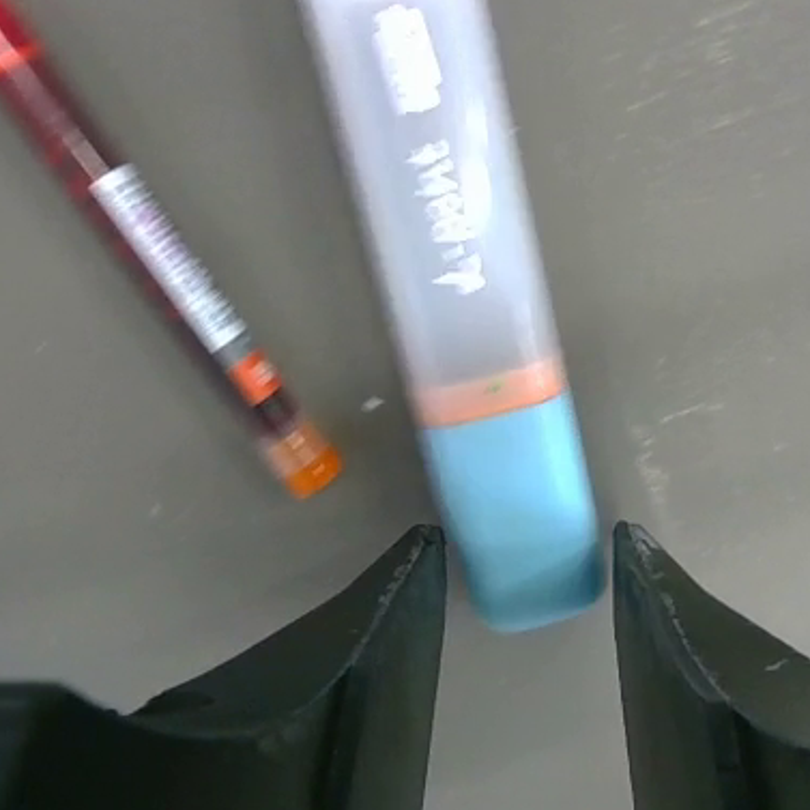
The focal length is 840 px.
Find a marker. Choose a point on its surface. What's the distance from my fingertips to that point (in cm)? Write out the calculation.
Where the fingertips would meet: pixel (525, 548), depth ≈ 14.9 cm
Marker: pixel (456, 246), depth ≈ 11.6 cm
Forward = object depth − fingertip depth = 11.6 − 14.9 = -3.3 cm
Right of the fingertips ≈ -1.0 cm
Down from the fingertips ≈ -4.6 cm
Total distance = √(forward² + right² + down²) = √((-3.3)² + (-1.0)² + (-4.6)²) = 5.7 cm
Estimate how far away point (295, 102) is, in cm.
12.7
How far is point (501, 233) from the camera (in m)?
0.117
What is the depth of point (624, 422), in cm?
14.8
